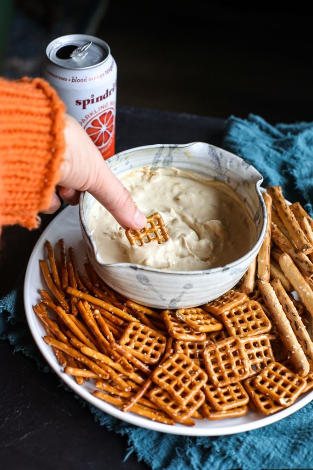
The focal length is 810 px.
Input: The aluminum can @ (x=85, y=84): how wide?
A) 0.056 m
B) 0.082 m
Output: A
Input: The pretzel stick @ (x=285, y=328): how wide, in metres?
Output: 0.011 m.
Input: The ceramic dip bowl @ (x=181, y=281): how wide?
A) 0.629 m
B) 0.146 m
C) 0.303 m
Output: B
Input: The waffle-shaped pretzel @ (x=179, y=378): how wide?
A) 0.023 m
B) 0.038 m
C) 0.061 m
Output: B
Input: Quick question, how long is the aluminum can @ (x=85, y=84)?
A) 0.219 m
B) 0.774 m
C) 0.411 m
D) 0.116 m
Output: D
